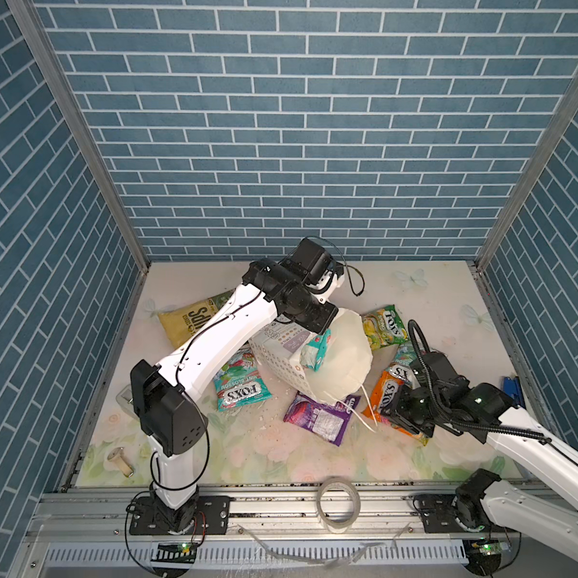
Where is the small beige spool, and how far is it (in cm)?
(117, 455), 81.2 cm
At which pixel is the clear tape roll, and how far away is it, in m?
(337, 524), 0.708 m
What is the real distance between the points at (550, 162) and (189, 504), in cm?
118.3
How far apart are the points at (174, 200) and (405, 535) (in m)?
1.05
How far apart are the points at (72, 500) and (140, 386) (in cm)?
55.2
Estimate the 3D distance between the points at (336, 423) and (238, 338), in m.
0.46
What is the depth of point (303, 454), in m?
0.83
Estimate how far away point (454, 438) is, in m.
0.86
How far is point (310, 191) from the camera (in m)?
1.05
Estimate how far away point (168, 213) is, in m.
1.12
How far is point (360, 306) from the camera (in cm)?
113.5
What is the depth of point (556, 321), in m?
0.92
